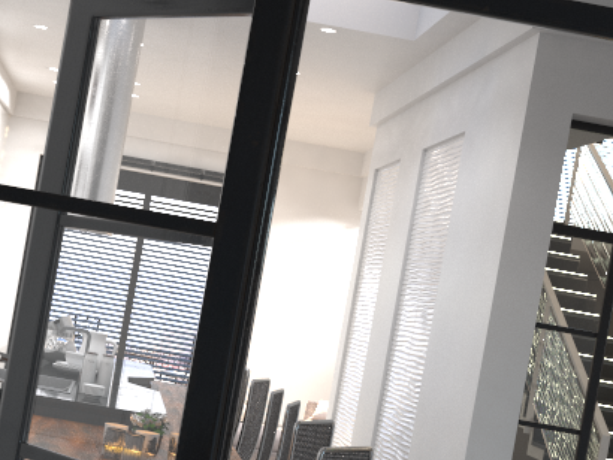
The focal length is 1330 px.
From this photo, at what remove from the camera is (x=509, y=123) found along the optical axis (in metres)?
7.15

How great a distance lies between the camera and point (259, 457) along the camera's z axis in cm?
723

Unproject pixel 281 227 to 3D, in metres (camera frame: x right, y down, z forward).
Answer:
(-0.29, -0.02, 15.12)

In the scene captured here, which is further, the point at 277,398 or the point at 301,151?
the point at 301,151

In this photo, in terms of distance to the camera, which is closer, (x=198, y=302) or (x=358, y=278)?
(x=198, y=302)

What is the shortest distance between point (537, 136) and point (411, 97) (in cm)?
278

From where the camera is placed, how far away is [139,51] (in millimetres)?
2457

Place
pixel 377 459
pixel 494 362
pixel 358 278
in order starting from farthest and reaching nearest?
1. pixel 358 278
2. pixel 377 459
3. pixel 494 362

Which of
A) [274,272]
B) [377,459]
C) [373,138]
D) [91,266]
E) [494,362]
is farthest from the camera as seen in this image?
[274,272]

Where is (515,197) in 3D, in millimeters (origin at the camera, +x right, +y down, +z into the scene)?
(1044, -158, 6857)

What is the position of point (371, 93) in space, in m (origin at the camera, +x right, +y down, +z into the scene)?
(0.53, -1.13, 11.16)

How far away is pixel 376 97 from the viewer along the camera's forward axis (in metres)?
11.1

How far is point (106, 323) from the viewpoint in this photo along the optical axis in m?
2.43

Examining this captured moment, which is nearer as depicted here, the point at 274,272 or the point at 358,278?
the point at 358,278

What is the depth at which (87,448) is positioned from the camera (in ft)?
7.93

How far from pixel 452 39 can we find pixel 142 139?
639cm

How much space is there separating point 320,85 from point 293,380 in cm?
488

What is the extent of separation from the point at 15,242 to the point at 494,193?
501 cm

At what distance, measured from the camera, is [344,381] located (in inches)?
418

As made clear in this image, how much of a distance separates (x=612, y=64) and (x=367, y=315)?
3736mm

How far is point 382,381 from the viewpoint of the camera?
9.10m

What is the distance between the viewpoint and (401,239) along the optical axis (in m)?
9.32

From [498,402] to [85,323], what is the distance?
465 centimetres
